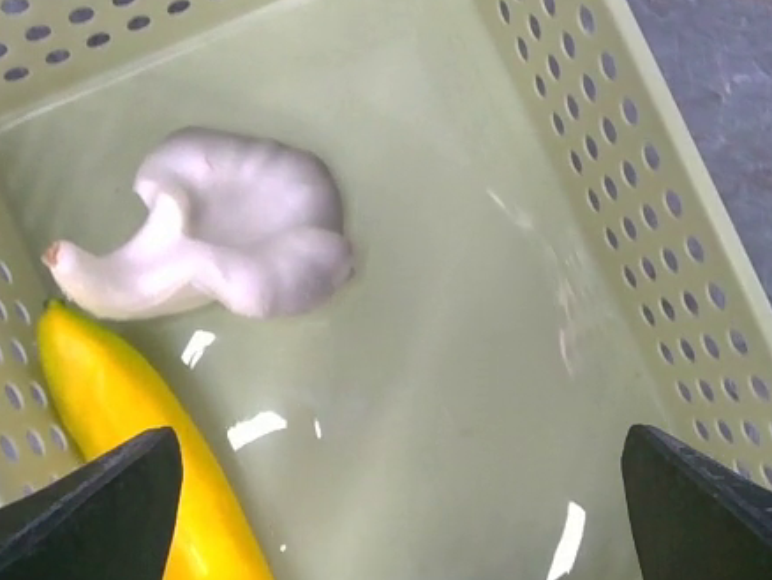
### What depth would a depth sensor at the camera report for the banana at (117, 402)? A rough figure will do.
Roughly 230 mm.

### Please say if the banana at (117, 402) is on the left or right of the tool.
Left.

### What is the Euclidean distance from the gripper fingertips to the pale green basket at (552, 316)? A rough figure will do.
Roughly 150 mm.

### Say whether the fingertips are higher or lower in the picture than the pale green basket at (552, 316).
Lower.

